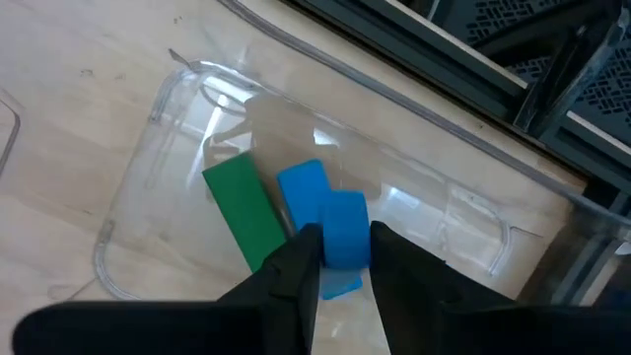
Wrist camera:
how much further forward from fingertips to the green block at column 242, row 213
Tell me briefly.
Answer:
Estimated 50 mm.
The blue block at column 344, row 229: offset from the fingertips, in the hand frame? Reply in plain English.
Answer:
2 mm left, 7 mm up and 9 mm back in the gripper frame.
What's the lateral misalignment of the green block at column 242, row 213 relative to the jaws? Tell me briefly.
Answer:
Just about 49 mm left.
